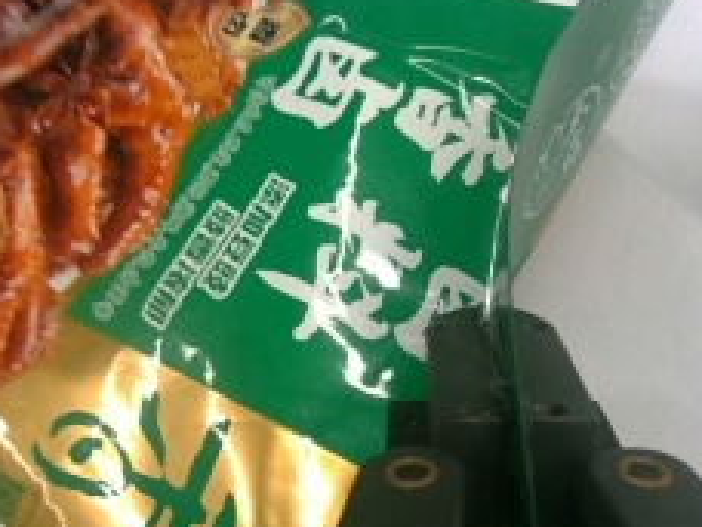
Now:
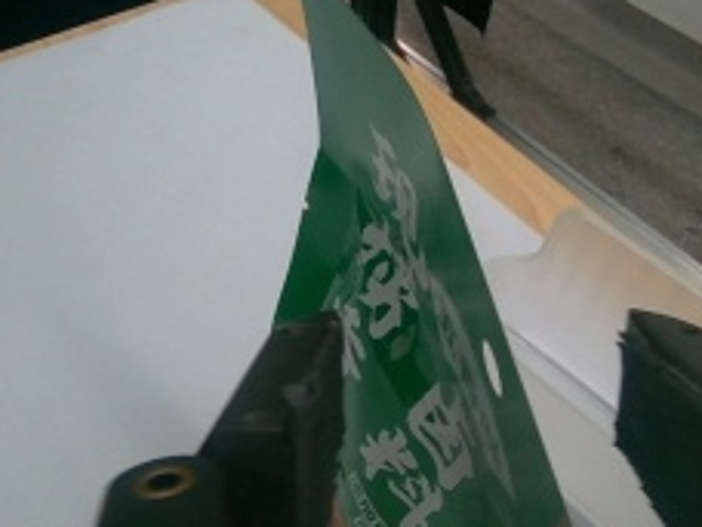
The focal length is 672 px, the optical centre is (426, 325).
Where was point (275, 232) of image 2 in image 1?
out of view
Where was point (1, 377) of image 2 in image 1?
out of view
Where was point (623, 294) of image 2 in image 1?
out of view
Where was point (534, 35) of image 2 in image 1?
out of view
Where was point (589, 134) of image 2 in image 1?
out of view
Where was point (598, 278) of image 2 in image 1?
out of view
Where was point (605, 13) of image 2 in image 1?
out of view
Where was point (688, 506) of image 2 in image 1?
on the gripper
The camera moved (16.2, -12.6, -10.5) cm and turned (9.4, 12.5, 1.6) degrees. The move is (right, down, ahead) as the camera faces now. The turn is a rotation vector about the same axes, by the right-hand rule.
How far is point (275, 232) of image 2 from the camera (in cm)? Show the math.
In image 1: out of view, so can't triangulate
Depth ~ 38.3 cm
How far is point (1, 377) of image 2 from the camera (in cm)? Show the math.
In image 1: out of view, so can't triangulate
Depth ~ 31.8 cm
